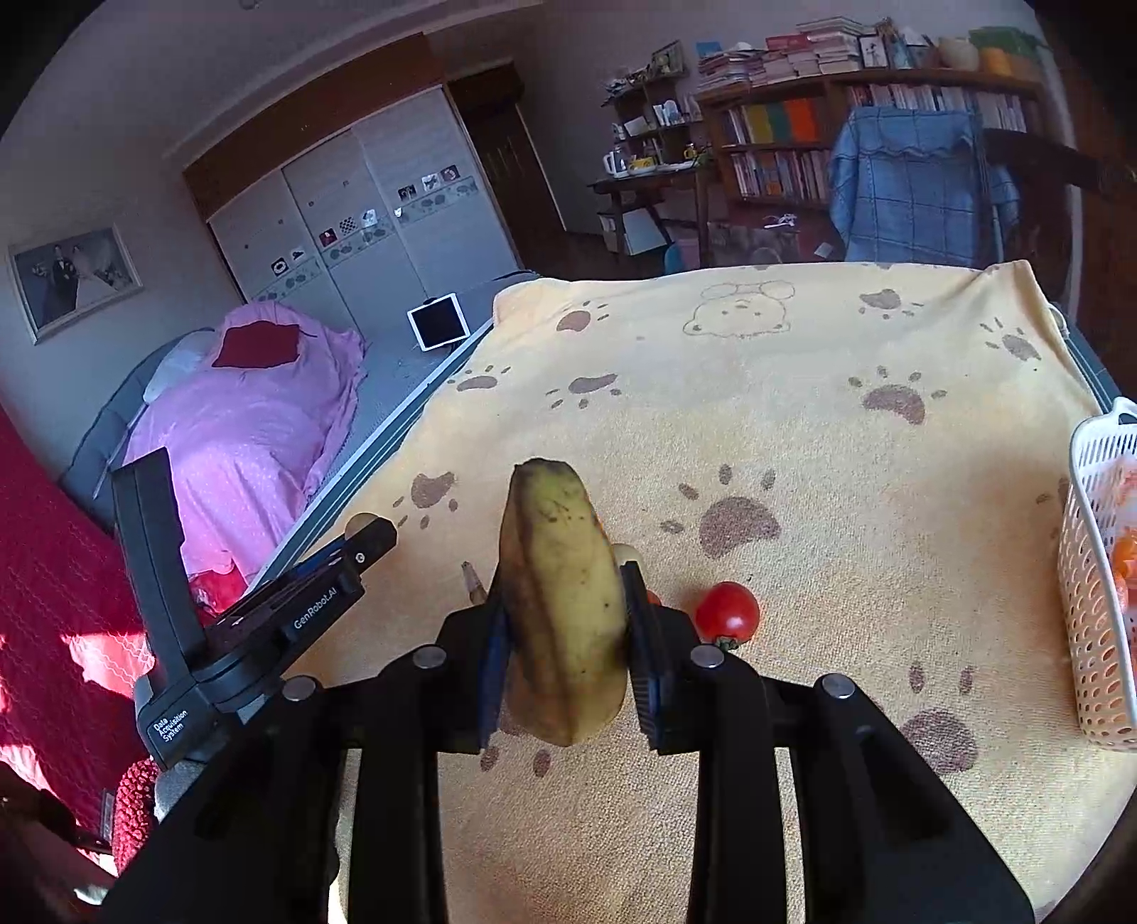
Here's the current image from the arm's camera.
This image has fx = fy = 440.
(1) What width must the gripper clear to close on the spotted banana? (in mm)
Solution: Looks like 28 mm.
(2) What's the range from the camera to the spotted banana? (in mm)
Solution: It's about 93 mm away.
